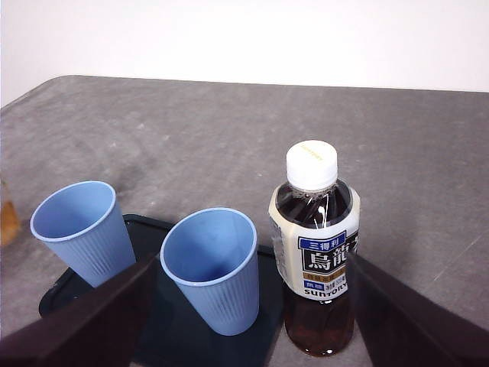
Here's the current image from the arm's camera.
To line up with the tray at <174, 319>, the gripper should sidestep left.
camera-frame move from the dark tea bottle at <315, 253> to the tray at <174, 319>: 119 millimetres left, 97 millimetres down and 139 millimetres forward
